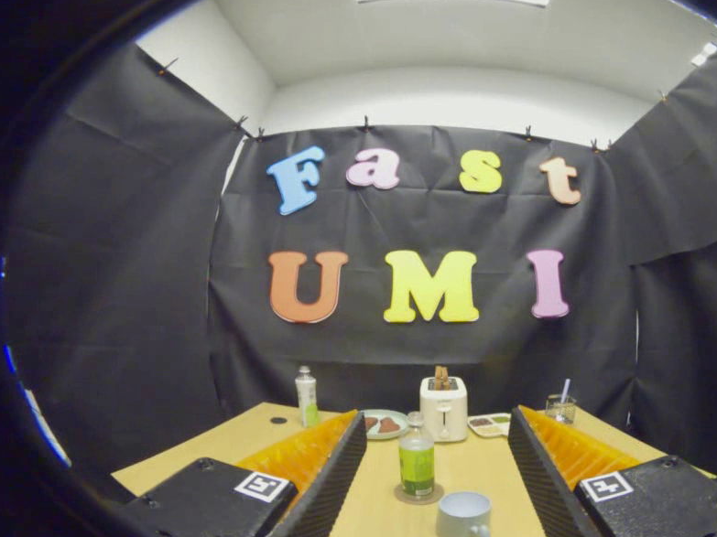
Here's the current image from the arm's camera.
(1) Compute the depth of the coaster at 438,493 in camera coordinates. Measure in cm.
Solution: around 36.5cm
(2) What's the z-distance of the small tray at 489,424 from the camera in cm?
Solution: around 66.9cm
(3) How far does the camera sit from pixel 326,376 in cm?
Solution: around 100.7cm
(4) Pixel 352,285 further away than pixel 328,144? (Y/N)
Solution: N
